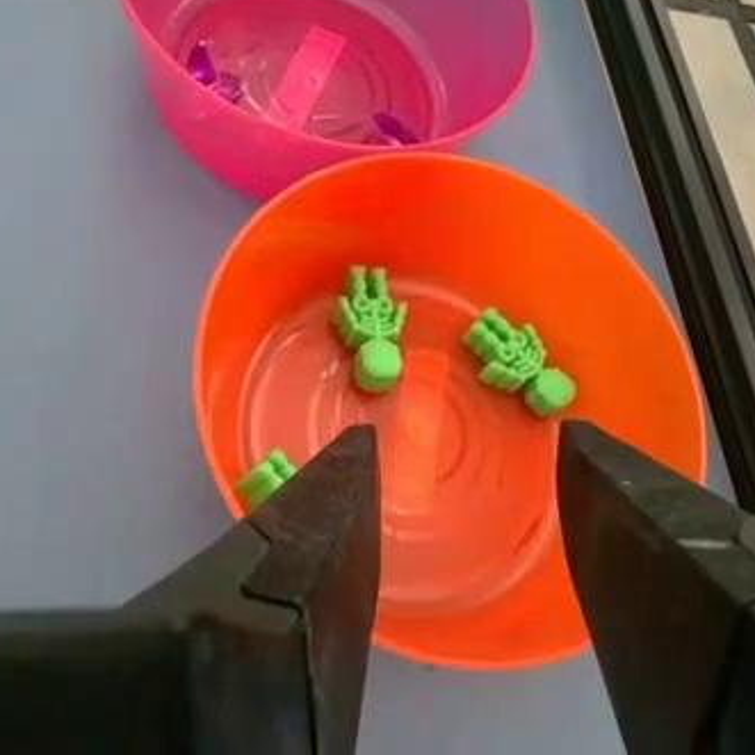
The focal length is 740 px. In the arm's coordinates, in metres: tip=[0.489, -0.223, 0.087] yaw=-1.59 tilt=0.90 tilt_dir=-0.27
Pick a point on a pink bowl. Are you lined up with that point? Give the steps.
Pink bowl: pixel (338, 44)
Spot straight below the gripper: (334, 575)
Gap right in the picture: about -0.009 m
Gap up in the picture: about 0.170 m
Picture right, in the arm's axes = (cos(yaw), sin(yaw)) = (cos(-1.59), sin(-1.59)) = (-0.019, -1.000)
Picture up, in the arm's axes = (-sin(yaw), cos(yaw)) = (1.000, -0.019)
Move = gap right * picture right + gap up * picture up = -0.009 * (-0.019, -1.000) + 0.170 * (1.000, -0.019) = (0.170, 0.006) m
Goal = tip + move = (0.489, -0.223) + (0.170, 0.006) = (0.659, -0.217) m
Length of the move = sqrt(0.170^2 + 0.006^2) = 0.170 m
Lined up (within 0.02 m)? 0.170 >= 0.02, so no
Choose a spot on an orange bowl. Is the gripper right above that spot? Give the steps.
Orange bowl: pixel (480, 242)
Spot straight below the gripper: (334, 575)
Gap right in the picture: about 0.030 m
Gap up in the picture: about 0.086 m
Picture right, in the arm's axes = (cos(yaw), sin(yaw)) = (cos(-1.59), sin(-1.59)) = (-0.019, -1.000)
Picture up, in the arm's axes = (-sin(yaw), cos(yaw)) = (1.000, -0.019)
Move = gap right * picture right + gap up * picture up = 0.030 * (-0.019, -1.000) + 0.086 * (1.000, -0.019) = (0.085, -0.032) m
Goal = tip + move = (0.489, -0.223) + (0.085, -0.032) = (0.574, -0.255) m
Length of the move = sqrt(0.085^2 + (-0.032)^2) = 0.091 m
Lined up (within 0.02 m)? 0.091 >= 0.02, so no
